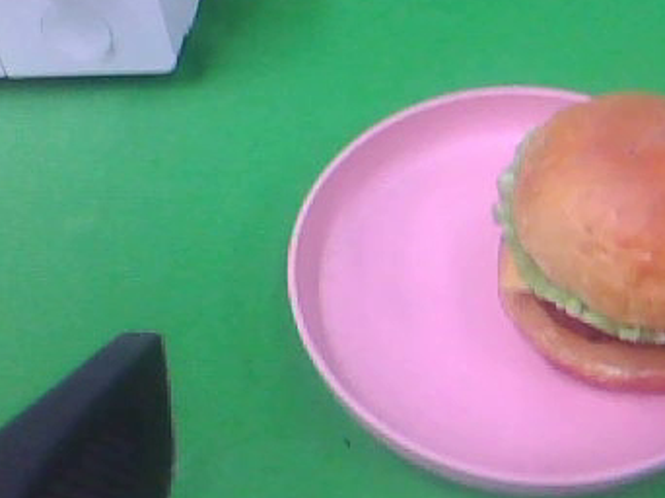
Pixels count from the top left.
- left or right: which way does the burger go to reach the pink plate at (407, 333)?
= left
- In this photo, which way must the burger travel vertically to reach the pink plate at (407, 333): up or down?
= down
